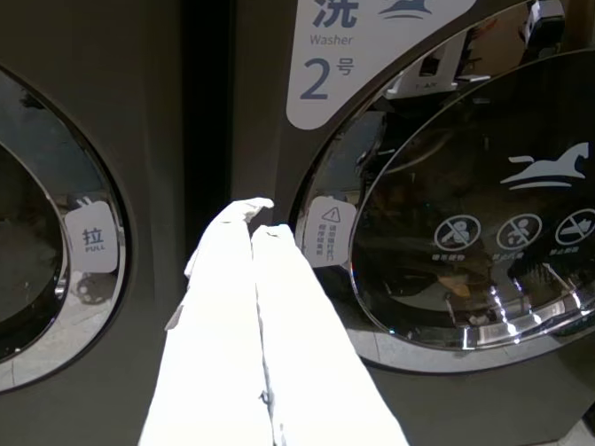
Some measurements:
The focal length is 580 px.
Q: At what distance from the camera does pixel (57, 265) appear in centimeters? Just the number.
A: 66.5
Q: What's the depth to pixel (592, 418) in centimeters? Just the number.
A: 121.2
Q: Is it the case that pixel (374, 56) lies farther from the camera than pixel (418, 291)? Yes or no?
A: no
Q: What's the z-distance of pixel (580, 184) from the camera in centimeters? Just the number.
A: 73.4
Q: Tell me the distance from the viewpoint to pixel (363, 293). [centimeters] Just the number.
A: 77.0
